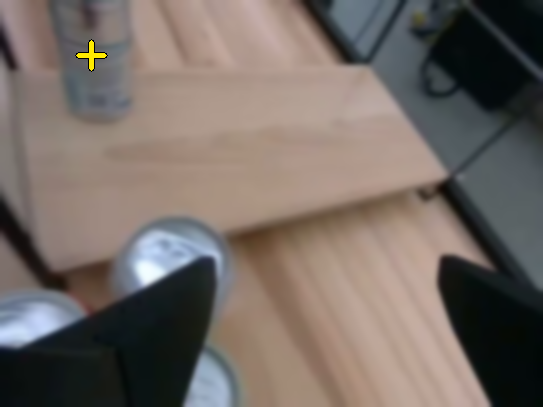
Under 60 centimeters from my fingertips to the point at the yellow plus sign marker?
yep

